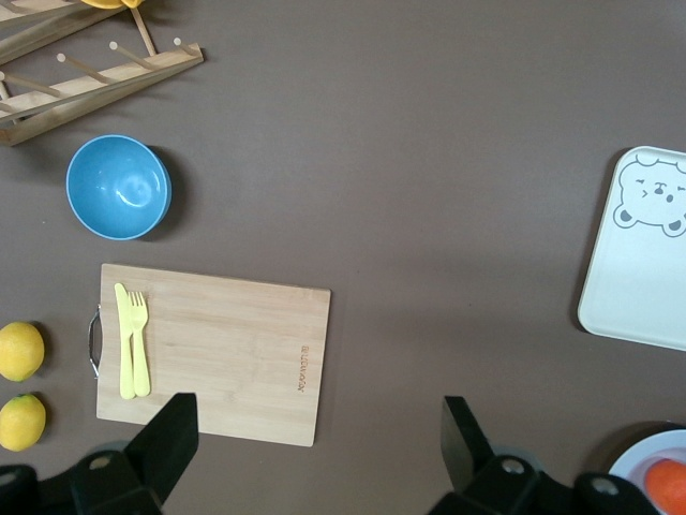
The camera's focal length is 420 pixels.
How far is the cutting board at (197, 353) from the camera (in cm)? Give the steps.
Real size ~ 32.5 cm
Endpoints: (103, 342), (322, 368)
Size in pixels = sqrt((322 - 103)**2 + (368 - 342)**2) = 221 px
Depth = focal length * real size / size in pixels = 420 * 32.5 / 221 = 61.8 cm
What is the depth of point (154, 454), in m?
0.12
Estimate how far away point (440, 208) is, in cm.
58.4
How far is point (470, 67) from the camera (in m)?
0.56
